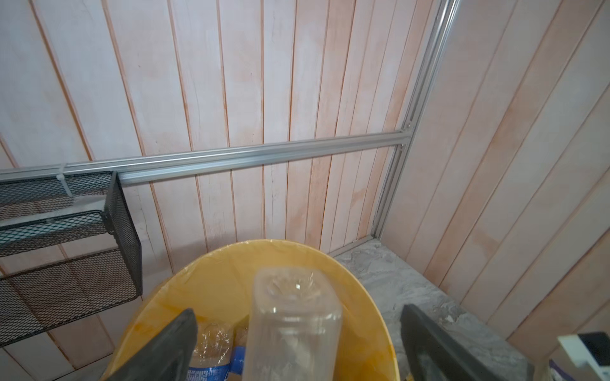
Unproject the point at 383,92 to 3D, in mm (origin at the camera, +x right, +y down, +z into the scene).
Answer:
(232, -266, 586)

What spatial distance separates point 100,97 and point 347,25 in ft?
1.509

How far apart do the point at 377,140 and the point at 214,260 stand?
512 mm

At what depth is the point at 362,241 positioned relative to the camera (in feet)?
2.717

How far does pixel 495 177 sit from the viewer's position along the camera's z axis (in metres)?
0.547

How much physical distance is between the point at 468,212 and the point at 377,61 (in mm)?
466

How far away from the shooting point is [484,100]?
531mm

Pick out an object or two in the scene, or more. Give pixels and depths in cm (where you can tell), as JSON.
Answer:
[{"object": "clear bottle", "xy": [294, 323]}, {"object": "bin", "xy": [214, 286], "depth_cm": 31.4}]

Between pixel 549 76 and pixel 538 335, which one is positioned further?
pixel 538 335

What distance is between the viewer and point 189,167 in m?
0.368

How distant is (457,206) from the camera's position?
0.630m

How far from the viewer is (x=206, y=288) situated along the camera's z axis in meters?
0.303

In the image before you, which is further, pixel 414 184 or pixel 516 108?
pixel 414 184

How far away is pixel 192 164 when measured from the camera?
1.219ft

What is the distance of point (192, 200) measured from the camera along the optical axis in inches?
17.14

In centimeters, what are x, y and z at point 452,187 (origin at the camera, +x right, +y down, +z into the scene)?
(45.5, -2.6, 63.0)

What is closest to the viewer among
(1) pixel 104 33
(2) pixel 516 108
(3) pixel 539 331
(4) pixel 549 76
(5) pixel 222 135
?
(1) pixel 104 33

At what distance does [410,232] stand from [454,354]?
2.605ft
